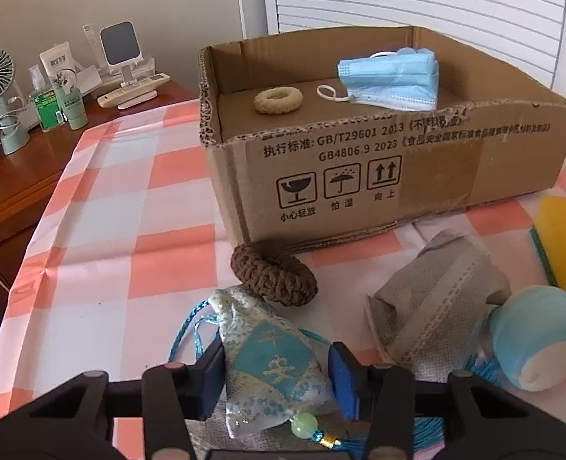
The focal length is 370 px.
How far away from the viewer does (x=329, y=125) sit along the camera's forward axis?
0.166 metres

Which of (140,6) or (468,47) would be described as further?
(140,6)

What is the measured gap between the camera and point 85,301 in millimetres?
200

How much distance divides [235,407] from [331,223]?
0.119 meters

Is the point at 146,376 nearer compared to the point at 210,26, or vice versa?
the point at 146,376

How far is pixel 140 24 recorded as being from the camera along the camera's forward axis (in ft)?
2.440

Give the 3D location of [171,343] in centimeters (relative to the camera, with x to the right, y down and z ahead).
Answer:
(-5.8, 5.8, 17.8)

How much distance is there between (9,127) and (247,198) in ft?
2.028

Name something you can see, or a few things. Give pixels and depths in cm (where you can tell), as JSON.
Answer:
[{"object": "cardboard box", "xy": [383, 167], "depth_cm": 18.9}, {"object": "brown scrunchie", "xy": [274, 276], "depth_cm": 16.8}, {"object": "cream ring", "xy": [279, 101]}, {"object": "wooden nightstand", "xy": [11, 187], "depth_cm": 44.5}, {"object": "checked tablecloth", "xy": [110, 226], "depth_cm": 25.1}, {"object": "blue face mask", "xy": [393, 78], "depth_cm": 28.3}]

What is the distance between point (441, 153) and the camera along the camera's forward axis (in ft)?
0.627

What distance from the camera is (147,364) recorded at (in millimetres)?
169

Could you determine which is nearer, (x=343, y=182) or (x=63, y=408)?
(x=63, y=408)

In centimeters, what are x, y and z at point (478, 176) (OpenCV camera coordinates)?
(12.2, -3.6, 20.9)

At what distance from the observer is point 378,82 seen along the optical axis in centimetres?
29.3

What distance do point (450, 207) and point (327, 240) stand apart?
0.279 ft

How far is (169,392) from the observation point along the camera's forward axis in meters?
0.080

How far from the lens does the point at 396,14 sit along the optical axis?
1.833 feet

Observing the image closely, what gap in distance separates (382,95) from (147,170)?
0.710 ft
